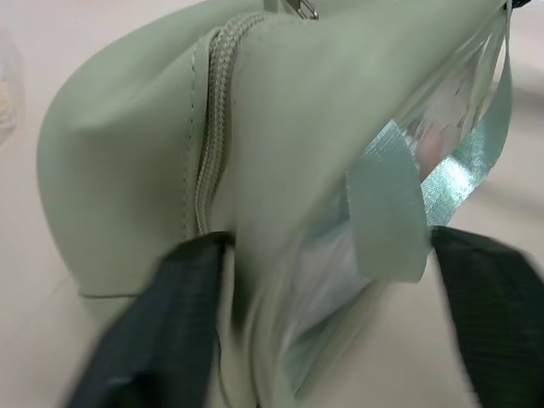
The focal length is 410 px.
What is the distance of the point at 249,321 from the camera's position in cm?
9.6

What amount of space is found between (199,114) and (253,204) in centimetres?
2.6

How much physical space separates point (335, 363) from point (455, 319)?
0.129m

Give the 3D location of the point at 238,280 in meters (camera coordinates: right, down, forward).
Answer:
(-0.008, 0.018, 0.094)

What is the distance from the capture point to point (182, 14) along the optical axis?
115mm

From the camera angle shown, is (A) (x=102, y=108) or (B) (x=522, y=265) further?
(A) (x=102, y=108)

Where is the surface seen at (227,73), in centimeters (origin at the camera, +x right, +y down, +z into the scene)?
(-1.0, -3.0, 9.5)

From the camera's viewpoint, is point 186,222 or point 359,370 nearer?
point 186,222

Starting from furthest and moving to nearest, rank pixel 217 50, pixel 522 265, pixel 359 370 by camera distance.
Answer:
pixel 359 370, pixel 217 50, pixel 522 265

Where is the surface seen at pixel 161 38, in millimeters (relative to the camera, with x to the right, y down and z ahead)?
(-28, -43, 109)

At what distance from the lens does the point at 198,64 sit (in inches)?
3.76

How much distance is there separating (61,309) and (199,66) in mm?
192

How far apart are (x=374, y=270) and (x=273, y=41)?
2.34 inches

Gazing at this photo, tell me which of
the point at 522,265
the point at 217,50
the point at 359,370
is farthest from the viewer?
the point at 359,370

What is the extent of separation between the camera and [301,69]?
88mm

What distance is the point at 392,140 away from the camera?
8.8cm

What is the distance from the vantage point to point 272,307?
3.75 inches

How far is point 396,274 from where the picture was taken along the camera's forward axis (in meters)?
0.103

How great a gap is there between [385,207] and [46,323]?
0.210m

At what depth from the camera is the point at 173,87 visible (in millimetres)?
96

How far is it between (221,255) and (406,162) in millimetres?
46

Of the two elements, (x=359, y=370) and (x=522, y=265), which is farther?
(x=359, y=370)

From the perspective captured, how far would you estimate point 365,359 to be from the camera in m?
0.201
